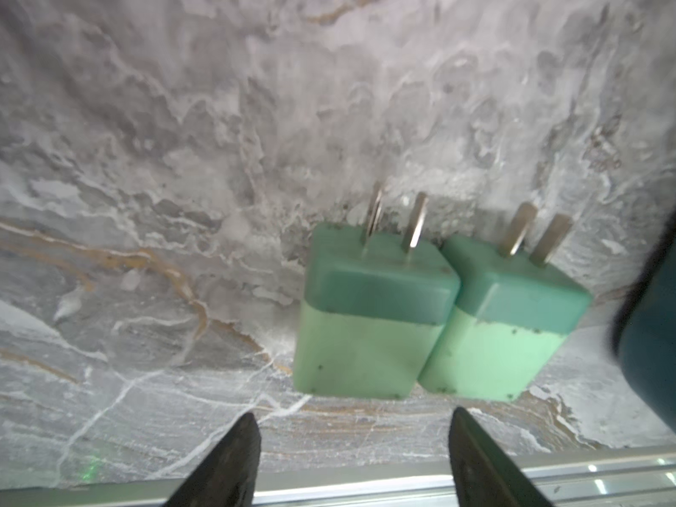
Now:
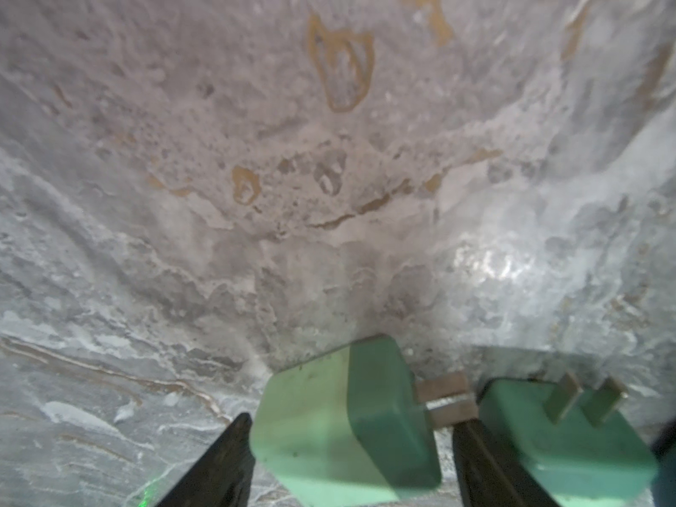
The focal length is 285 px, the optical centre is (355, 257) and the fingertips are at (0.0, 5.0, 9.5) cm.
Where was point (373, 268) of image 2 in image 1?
[371, 84]
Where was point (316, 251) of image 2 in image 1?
[310, 56]
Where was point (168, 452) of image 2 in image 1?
[126, 363]
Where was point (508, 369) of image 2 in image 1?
[498, 223]
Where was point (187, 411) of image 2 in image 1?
[151, 297]
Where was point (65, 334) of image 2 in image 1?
out of view
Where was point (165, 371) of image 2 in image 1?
[124, 235]
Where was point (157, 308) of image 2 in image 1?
[116, 136]
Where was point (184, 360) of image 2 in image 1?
[150, 218]
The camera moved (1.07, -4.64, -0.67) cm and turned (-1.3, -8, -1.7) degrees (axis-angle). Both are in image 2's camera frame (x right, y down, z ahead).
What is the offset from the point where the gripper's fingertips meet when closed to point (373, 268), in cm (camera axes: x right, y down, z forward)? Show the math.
In image 1: (371, 84)
Lens distortion: small
With the camera's turn undone = (371, 84) rotated by (1.3, 8, 1.7) degrees = (417, 73)
Shift in y = 73 - 268 = -195 px
Pixels from centre = 73 - 257 = -184 px
Depth = (focal length * move down - pixels from centre * move ahead) / shift = (285 * (-4.64) - (-184) * (-0.67)) / (-195) = (-1322.4 - 123.28) / (-195) = -1445.68 / (-195) = 7.4 cm
Right of the camera = (x - centre x) * depth / focal length = (373 - 355) * 7.4 / 285 = 0.5 cm
Down from the camera = (y - centre y) * depth / focal length = (268 - 257) * 7.4 / 285 = 0.3 cm
Offset = (right, down, depth) - fingertips = (0.5, 0.3, 7.4) - (0.0, 5.0, 9.5) = (0.5, -4.7, -2.1) cm
Between the fingers? no
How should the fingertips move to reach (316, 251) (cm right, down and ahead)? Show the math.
In image 1: (310, 56)
Lens distortion: small
With the camera's turn undone = (310, 56) rotated by (1.3, 8, 1.7) degrees = (356, 48)
Shift in y = 48 - 251 = -203 px
Pixels from centre = 48 - 257 = -209 px
Depth = (focal length * move down - pixels from centre * move ahead) / shift = (285 * (-4.64) - (-209) * (-0.67)) / (-203) = (-1322.4 - 140.03) / (-203) = -1462.43 / (-203) = 7.2 cm
Right of the camera = (x - centre x) * depth / focal length = (316 - 355) * 7.2 / 285 = -1.0 cm
Down from the camera = (y - centre y) * depth / focal length = (251 - 257) * 7.2 / 285 = -0.2 cm
Offset = (right, down, depth) - fingertips = (-1.0, -0.2, 7.2) - (0.0, 5.0, 9.5) = (-1.0, -5.2, -2.3) cm
Between the fingers? no
